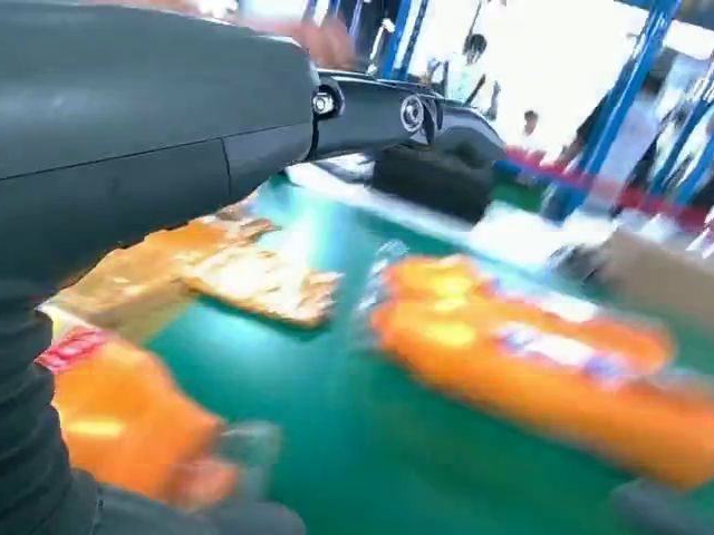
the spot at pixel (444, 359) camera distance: 0.358 meters
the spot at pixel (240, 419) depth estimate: 0.302 meters
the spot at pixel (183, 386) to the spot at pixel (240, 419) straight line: 0.045 meters
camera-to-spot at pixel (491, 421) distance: 0.382 meters
